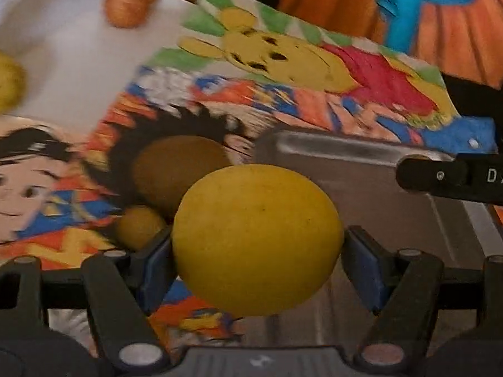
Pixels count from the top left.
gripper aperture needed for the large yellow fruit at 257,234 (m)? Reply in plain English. 0.054 m or so.
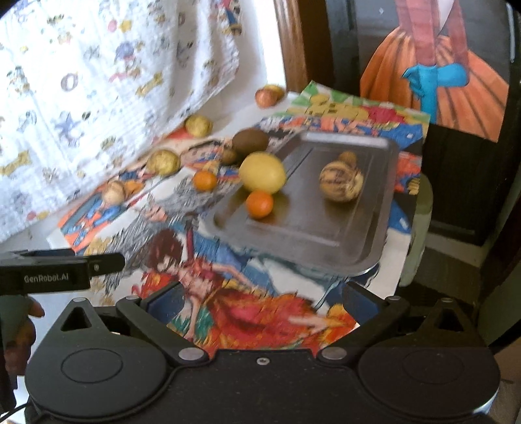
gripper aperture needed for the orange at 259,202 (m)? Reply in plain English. 0.033 m or so.
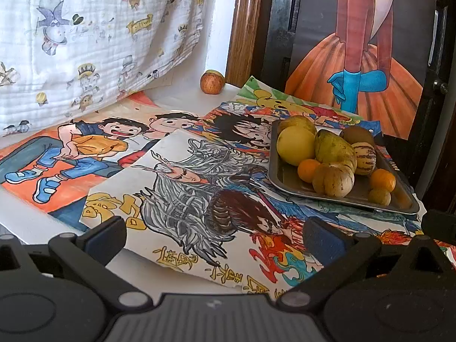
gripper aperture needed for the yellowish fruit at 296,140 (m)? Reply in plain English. 0.050 m or so.
